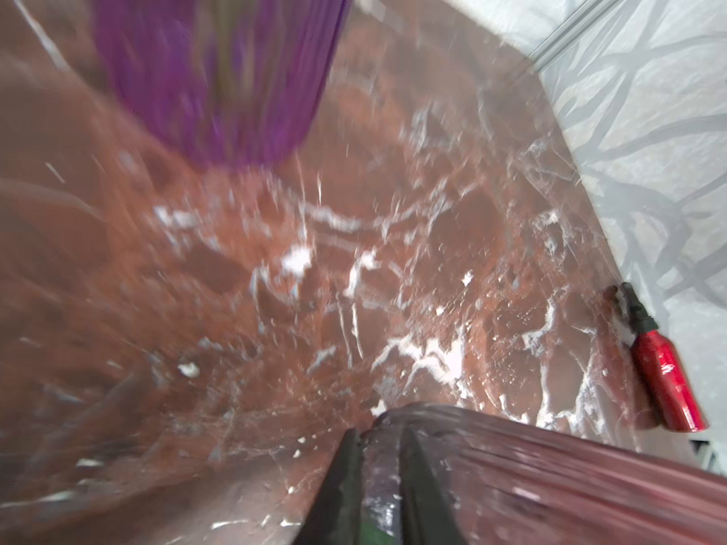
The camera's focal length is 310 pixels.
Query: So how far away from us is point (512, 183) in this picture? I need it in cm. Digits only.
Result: 37.6
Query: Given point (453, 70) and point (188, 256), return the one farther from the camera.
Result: point (453, 70)
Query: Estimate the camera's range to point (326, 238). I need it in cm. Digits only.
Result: 20.9
